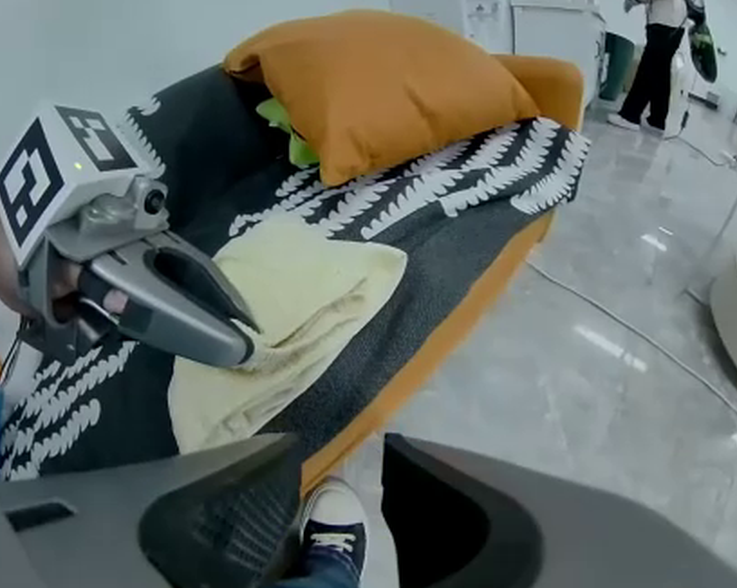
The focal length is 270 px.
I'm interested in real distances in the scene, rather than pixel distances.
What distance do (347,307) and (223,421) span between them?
5.76 inches

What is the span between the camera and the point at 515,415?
0.506m

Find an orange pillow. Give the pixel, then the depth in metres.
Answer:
(385,83), 0.298 metres

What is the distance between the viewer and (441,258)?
1.010 ft

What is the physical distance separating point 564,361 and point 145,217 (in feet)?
2.492

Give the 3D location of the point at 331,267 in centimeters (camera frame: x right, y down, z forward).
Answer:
(-3.7, -2.6, 27.1)

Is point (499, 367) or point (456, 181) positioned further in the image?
point (499, 367)

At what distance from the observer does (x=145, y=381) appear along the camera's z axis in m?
0.272

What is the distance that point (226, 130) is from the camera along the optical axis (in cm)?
52.3

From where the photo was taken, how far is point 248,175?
22.57 inches

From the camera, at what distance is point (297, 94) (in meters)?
0.298

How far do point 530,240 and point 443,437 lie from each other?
39.7cm

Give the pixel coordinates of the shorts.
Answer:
[304, 291]

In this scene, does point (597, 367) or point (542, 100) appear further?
point (597, 367)

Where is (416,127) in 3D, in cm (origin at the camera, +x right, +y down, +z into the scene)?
(6.4, -21.7, 32.5)

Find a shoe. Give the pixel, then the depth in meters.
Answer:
[335, 532], 0.378 meters

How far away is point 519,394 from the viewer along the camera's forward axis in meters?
0.531

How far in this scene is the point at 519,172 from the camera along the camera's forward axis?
0.384 meters

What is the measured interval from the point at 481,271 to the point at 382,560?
0.533m

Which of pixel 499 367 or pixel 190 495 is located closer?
pixel 190 495
